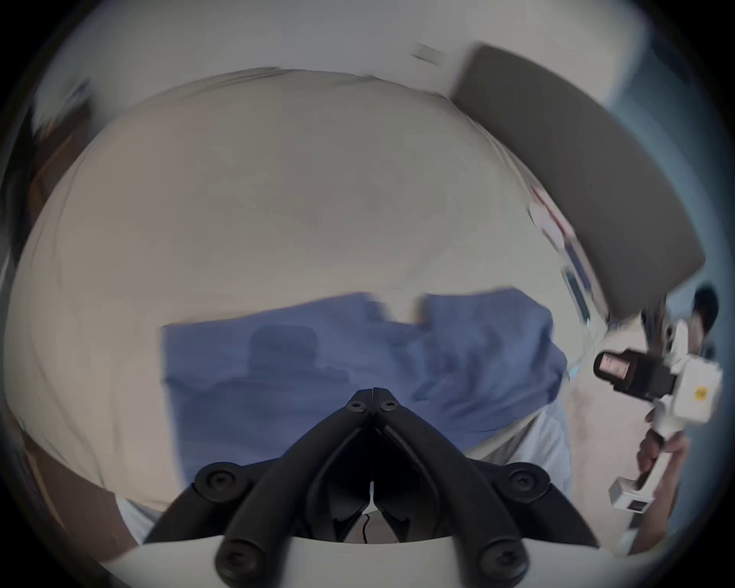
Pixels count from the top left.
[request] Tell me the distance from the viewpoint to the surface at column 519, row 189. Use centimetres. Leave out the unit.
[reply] 59.7
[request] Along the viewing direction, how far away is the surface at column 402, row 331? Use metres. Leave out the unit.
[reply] 0.218
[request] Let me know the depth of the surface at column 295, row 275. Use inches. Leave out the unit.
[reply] 8.3
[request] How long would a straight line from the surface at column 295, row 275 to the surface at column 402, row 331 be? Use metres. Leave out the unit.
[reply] 0.122
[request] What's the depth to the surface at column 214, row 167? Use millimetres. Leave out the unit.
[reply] 236
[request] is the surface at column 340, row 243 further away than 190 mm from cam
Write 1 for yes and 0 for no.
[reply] 1
